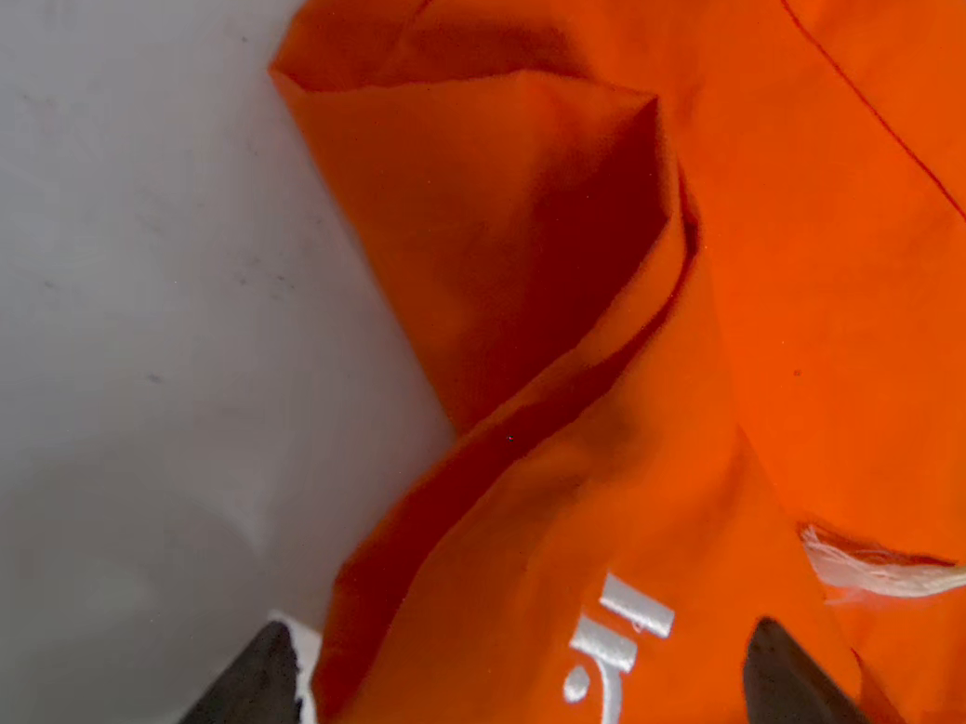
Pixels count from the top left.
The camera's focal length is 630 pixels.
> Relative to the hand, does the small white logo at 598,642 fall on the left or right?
right
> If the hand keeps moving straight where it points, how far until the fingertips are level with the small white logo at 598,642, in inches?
approx. 0.8in
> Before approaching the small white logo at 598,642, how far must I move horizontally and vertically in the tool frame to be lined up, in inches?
right by 0.7in, down by 1.0in
